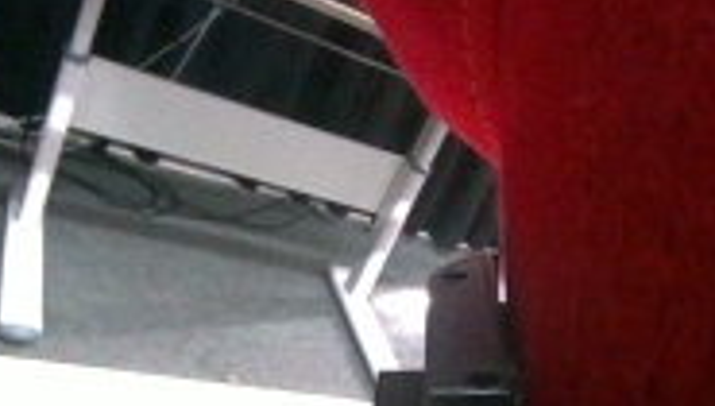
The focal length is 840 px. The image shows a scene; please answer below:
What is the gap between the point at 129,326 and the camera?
157.2 cm

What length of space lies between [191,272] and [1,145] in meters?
0.543

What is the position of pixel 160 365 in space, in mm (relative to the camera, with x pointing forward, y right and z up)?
(1508, -345, -290)

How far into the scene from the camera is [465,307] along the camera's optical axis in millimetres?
105

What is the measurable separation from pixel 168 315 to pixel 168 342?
88 mm

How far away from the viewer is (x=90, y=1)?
4.922 ft

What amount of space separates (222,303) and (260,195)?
0.609 m

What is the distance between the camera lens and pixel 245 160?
182.3cm

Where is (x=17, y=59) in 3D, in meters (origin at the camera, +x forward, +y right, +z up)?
(1.953, -0.728, 0.302)

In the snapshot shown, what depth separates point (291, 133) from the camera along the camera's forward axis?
1.804m

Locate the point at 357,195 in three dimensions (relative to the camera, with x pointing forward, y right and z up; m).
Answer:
(1.916, 0.005, 0.014)

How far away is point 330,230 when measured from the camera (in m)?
2.328

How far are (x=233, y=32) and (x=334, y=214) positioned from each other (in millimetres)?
723

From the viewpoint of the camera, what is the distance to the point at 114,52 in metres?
1.821

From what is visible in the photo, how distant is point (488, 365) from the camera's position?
90 millimetres

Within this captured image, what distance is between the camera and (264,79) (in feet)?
6.256
